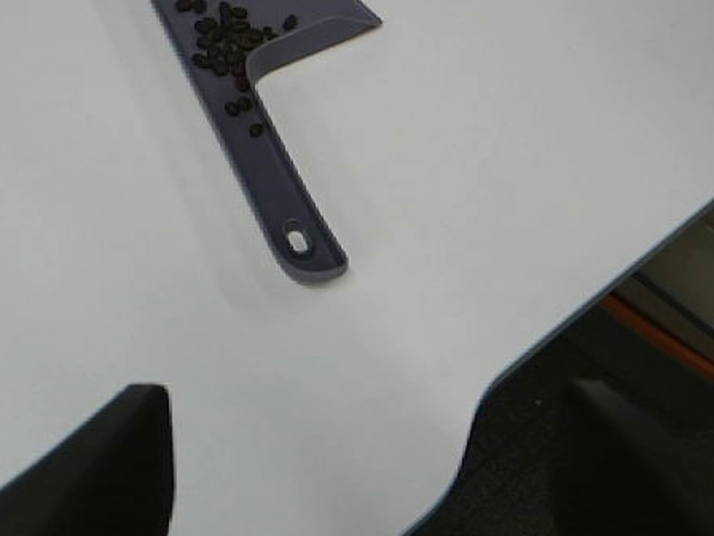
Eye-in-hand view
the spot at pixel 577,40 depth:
0.44 meters
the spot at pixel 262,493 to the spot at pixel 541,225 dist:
0.18 meters
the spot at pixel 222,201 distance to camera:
0.41 meters
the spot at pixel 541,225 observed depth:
0.39 meters
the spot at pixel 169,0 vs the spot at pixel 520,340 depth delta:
0.10 meters
